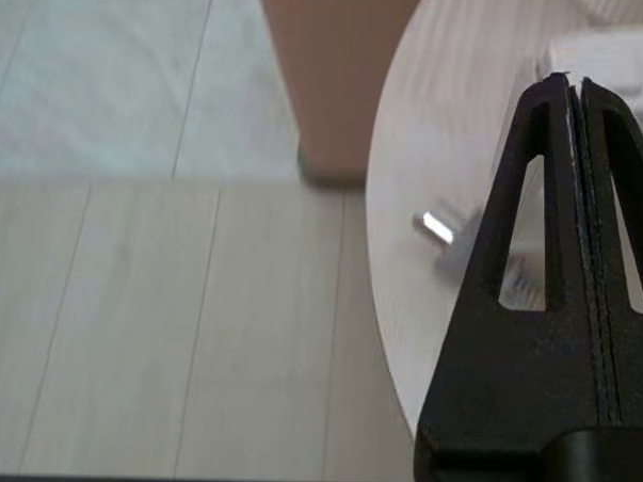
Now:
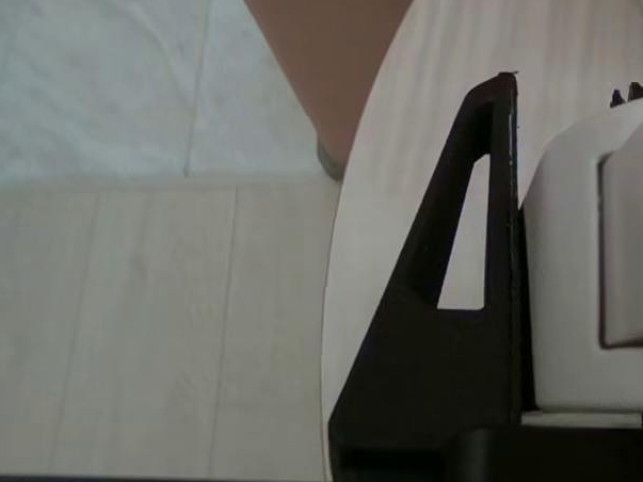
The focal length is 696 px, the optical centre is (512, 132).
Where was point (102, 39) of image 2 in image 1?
[103, 52]
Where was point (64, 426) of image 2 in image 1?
[42, 398]
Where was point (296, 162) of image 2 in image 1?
[275, 168]
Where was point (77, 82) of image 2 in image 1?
[76, 88]
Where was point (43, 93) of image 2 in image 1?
[43, 96]
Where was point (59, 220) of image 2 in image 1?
[51, 210]
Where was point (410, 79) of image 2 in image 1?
[424, 35]
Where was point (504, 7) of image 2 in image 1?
out of view
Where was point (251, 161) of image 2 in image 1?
[234, 167]
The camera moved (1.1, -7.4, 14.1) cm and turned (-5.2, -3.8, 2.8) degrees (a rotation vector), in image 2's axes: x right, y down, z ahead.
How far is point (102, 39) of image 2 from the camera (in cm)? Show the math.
Same point in image 1: (103, 52)
Lens distortion: small
Corrected for the turn = (103, 52) rotated by (5.2, 3.8, -2.8) degrees = (153, 10)
Disparity in x = 153 - 102 = 51 px
Pixels from centre = 153 - 512 = -359 px
Depth = (focal length × move right - pixels from centre × move ahead) / disparity = (696 × 1.1 - (-359) × 14.1) / 51 = (765.6 - (-5061.9)) / 51 = 5827.5 / 51 = 114.3 cm
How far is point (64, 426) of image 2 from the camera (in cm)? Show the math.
Same point in image 1: (42, 398)
Lens distortion: small
Corrected for the turn = (42, 398) rotated by (5.2, 3.8, -2.8) degrees = (130, 339)
Disparity in y = 339 - 426 = -87 px
Pixels from centre = 339 - 132 = 207 px
Depth = (focal length × move down - pixels from centre × move ahead) / disparity = (696 × (-7.4) - 207 × 14.1) / (-87) = (-5150.4 - 2918.7) / (-87) = -8069.1 / (-87) = 92.7 cm
